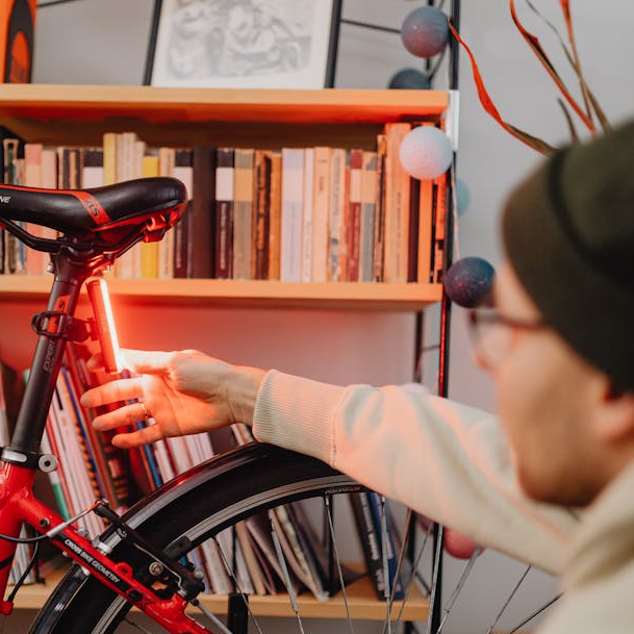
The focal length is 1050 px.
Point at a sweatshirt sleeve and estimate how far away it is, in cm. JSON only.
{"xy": [417, 459], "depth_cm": 113.1}
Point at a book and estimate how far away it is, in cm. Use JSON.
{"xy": [397, 206], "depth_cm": 149.9}
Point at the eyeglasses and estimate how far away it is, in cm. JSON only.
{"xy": [496, 334], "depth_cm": 81.9}
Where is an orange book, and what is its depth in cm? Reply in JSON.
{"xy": [4, 14], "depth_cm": 151.7}
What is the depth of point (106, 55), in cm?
180.7
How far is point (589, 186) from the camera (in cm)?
72.6
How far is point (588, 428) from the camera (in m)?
0.76
